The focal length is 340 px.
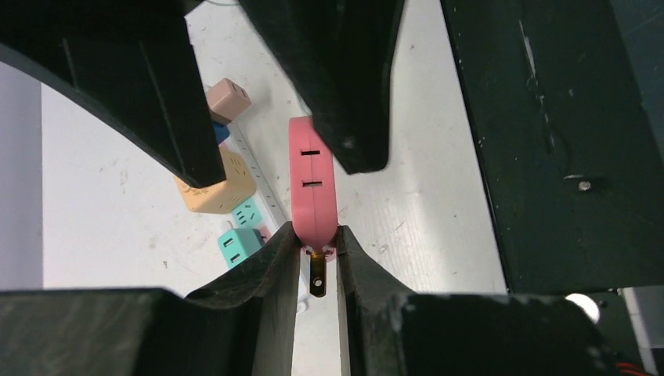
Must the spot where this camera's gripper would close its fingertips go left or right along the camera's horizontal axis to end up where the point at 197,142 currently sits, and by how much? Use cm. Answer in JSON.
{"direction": "left", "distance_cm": 5.3}

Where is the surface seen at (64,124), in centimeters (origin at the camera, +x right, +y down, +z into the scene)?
(-46.7, -11.8, 58.9)

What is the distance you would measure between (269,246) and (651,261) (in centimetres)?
32.7

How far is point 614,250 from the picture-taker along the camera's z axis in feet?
0.928

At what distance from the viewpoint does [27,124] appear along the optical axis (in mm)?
625

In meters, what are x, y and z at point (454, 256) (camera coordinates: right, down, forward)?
(0.122, 0.063, 0.332)

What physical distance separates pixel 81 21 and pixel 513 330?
0.156 metres

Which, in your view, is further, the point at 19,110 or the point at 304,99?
the point at 19,110

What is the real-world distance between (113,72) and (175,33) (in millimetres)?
34

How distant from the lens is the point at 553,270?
0.979 feet

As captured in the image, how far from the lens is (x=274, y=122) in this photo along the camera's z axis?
424 mm

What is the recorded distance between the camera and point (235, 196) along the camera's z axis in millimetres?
368

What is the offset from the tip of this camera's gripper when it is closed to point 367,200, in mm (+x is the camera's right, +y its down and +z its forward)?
(46, -8, 220)

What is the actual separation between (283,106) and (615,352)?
402mm

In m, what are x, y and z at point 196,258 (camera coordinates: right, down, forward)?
(-0.179, 0.088, 0.452)

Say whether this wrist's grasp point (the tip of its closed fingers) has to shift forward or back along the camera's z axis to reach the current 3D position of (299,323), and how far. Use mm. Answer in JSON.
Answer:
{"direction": "back", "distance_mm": 55}

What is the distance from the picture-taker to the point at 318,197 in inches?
4.79

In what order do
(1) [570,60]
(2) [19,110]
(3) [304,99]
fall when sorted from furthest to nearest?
(2) [19,110], (1) [570,60], (3) [304,99]

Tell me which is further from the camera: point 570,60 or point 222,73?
point 222,73

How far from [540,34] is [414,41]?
119 mm

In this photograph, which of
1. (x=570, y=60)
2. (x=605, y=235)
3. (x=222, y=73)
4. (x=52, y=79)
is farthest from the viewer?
(x=222, y=73)

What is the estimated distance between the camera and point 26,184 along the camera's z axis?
60.5 cm

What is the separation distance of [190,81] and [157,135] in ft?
0.098

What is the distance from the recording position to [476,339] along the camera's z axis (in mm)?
31

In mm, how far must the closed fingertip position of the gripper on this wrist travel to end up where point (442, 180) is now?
228

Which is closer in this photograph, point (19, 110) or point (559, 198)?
point (559, 198)

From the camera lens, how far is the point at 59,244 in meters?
0.564
